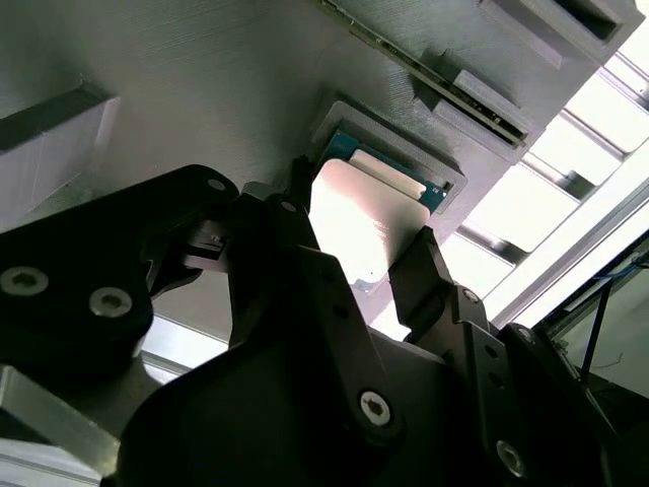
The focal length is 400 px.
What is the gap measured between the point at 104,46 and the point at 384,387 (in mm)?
140

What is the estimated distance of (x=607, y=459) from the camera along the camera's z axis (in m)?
0.079

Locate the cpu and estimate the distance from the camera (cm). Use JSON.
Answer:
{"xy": [367, 218], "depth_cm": 14.6}

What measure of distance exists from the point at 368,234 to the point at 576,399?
0.265 ft

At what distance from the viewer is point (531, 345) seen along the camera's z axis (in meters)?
0.109

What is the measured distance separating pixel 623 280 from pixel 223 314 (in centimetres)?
120.2

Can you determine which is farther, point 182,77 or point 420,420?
point 182,77

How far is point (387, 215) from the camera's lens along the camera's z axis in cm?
14.6

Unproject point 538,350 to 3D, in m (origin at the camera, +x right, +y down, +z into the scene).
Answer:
(0.058, 0.030, 0.107)

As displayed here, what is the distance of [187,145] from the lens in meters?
0.154

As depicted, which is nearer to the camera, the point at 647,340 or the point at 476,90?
the point at 476,90

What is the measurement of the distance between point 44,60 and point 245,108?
0.070 meters

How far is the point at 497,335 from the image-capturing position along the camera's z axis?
0.379 ft

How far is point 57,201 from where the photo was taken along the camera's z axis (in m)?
0.168

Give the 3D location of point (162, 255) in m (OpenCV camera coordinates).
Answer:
(-0.039, 0.004, 0.097)

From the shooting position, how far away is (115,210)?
3.41 inches

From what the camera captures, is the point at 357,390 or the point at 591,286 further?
the point at 591,286

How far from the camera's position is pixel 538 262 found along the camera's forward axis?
0.189 meters
